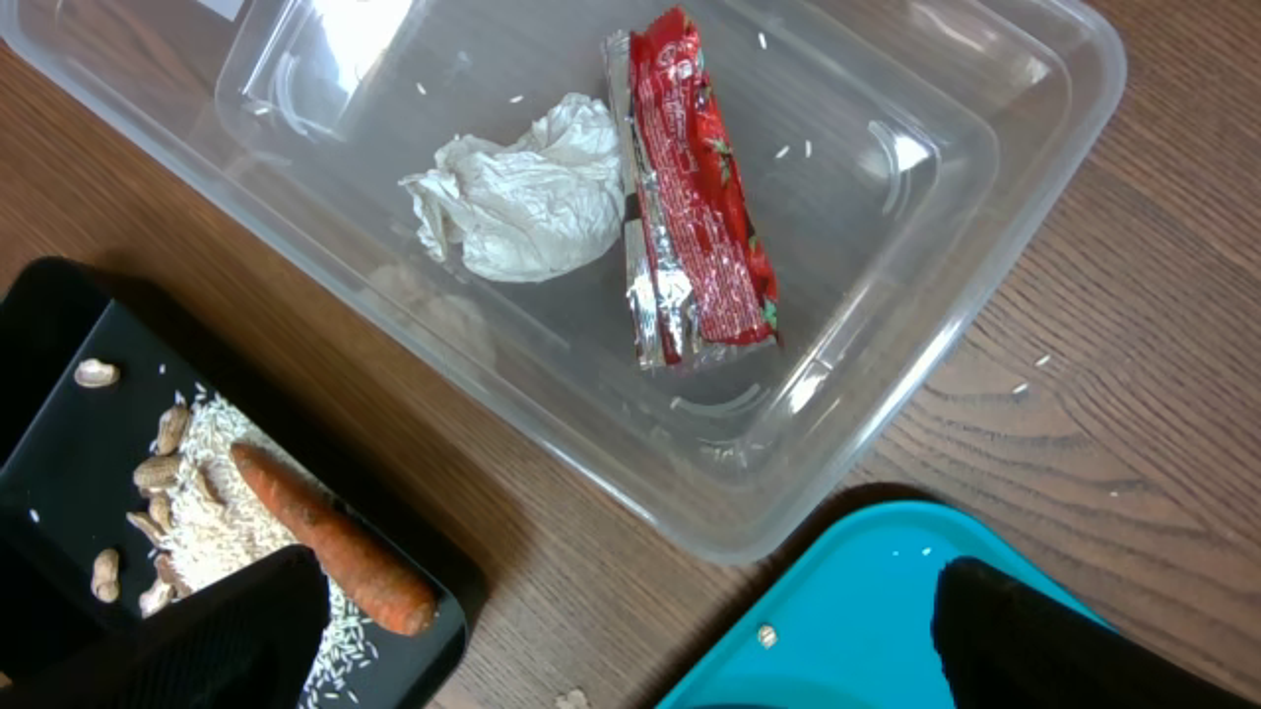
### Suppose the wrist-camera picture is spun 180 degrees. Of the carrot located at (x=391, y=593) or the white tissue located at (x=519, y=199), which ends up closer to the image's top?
the carrot

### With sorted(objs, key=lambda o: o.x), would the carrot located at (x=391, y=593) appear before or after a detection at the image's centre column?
before

